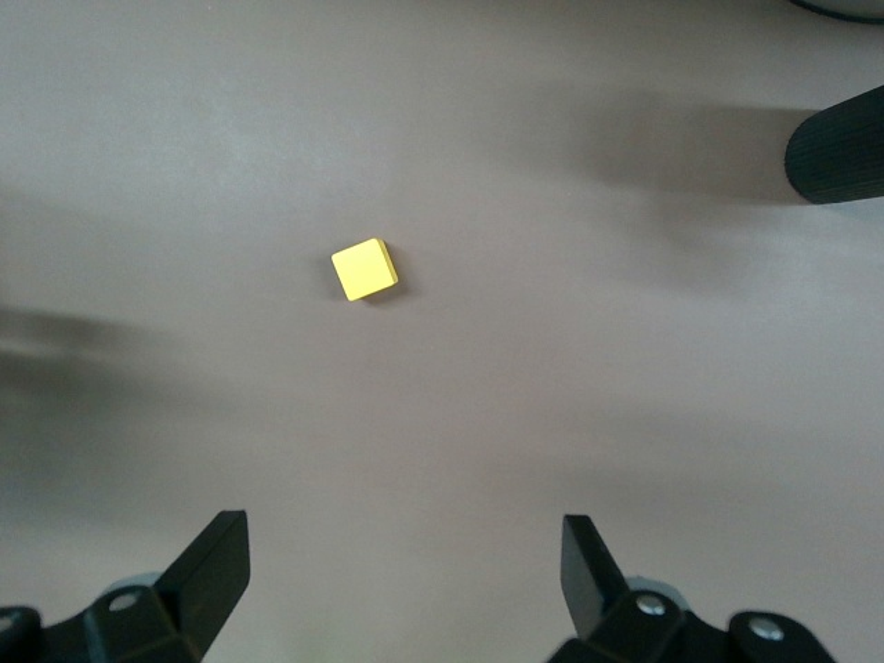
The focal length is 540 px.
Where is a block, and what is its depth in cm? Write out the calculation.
Position in the image: (366, 267)
Endpoints: (337, 279), (393, 259)
Span in pixels = √((393 - 337)² + (279 - 259)²) = 59 px
True span ≈ 5.9 cm
Depth = focal length · true span / span in pixels = 540 · 5.9 / 59 = 54.0 cm
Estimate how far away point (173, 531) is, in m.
0.628
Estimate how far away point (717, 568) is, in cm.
61.7
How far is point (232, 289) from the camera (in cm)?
58.4
